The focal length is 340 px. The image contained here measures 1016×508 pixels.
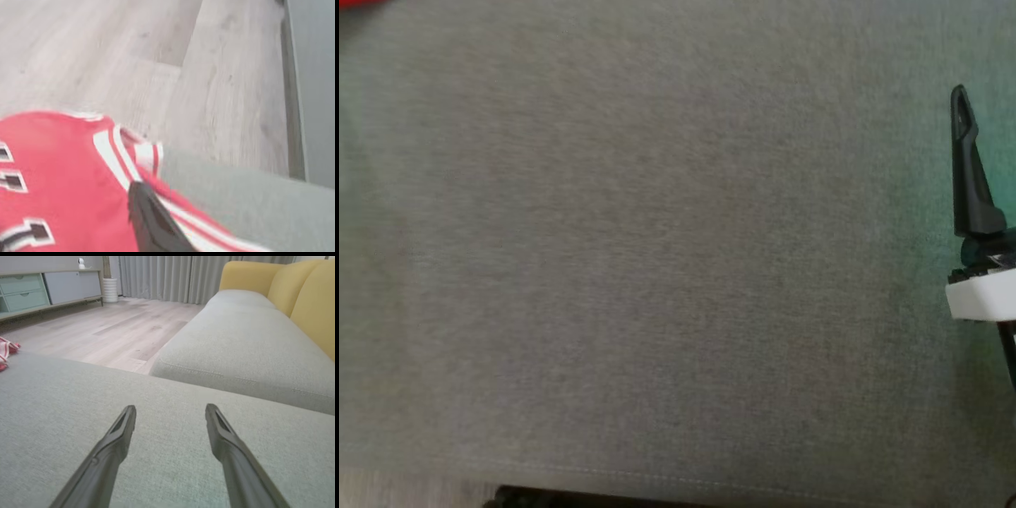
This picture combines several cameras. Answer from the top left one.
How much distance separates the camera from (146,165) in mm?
248

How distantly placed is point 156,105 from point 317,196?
2.236ft

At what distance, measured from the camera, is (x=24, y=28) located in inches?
44.28

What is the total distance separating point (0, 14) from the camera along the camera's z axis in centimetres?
116.6

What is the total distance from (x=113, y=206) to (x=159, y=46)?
1066mm

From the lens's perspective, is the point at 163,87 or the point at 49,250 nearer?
the point at 49,250

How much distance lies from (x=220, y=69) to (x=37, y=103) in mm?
589

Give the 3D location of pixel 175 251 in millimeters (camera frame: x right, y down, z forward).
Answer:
(2, 28, 78)

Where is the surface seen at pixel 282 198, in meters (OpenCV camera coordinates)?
(0.086, 0.057, 0.293)

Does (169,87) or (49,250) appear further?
(169,87)

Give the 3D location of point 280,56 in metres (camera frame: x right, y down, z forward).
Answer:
(0.352, -0.221, 1.285)

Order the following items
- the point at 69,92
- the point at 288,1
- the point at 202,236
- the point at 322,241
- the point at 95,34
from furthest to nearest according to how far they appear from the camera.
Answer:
1. the point at 288,1
2. the point at 95,34
3. the point at 69,92
4. the point at 322,241
5. the point at 202,236

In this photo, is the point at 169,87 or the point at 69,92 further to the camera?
the point at 169,87

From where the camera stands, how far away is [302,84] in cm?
90.6

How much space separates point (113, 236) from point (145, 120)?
756 millimetres

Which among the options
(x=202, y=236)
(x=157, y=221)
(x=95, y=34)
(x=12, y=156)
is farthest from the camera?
(x=95, y=34)

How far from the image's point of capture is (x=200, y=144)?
88.1 cm

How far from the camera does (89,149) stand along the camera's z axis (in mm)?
201

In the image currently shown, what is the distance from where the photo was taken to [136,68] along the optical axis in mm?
1073

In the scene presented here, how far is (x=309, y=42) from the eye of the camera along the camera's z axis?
0.971m

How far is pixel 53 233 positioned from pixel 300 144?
0.717m

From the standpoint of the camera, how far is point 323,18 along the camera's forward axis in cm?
94.8

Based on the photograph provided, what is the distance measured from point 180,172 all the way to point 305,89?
65.8 cm
